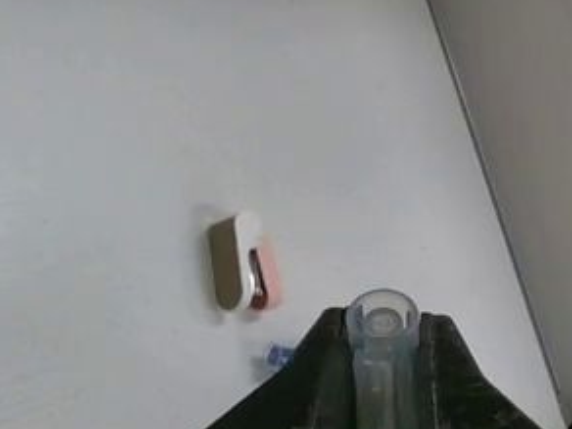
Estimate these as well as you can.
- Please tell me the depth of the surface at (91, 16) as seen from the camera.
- Around 50.1 cm.
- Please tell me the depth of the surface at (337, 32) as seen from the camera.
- Around 70.8 cm.
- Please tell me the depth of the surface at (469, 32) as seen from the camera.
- Around 92.8 cm.
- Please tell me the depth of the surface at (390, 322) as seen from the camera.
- Around 12.5 cm.
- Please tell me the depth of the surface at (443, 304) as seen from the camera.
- Around 70.8 cm.
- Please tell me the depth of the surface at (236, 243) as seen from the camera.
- Around 49.8 cm.
